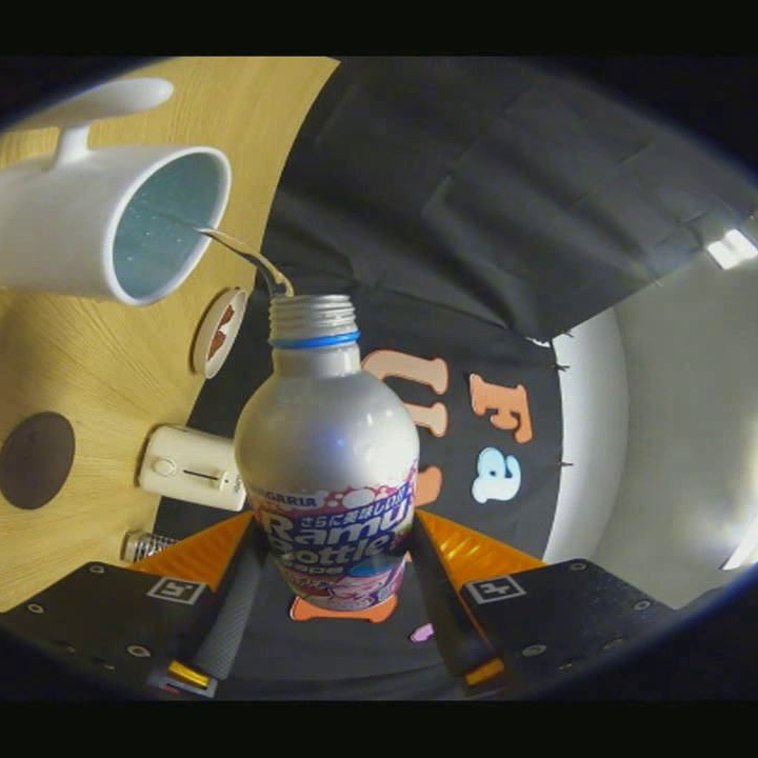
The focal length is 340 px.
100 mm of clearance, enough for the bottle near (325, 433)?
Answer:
yes
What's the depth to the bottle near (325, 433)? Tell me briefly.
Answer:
Depth: 96 mm.
